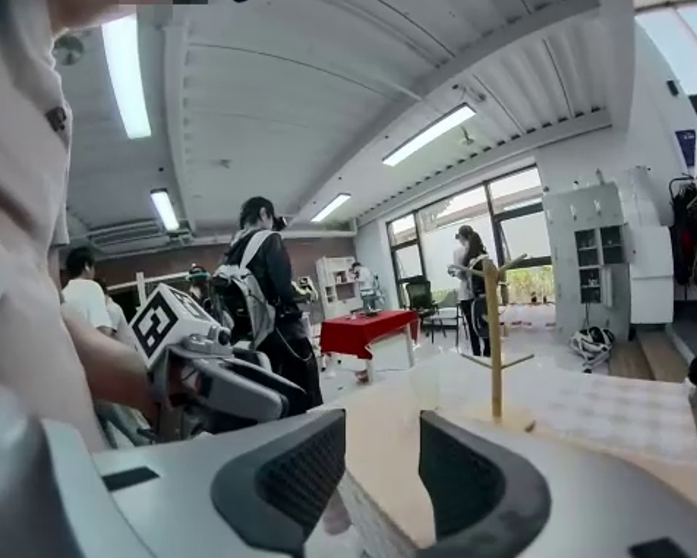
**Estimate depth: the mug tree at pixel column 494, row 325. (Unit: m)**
0.350

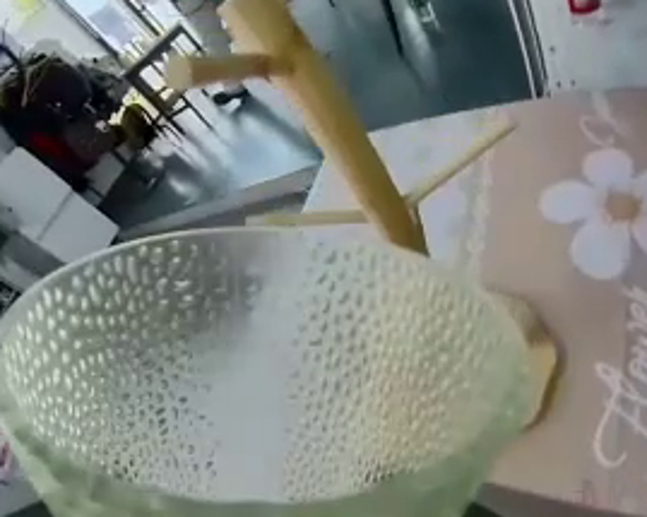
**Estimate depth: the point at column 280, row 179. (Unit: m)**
1.906

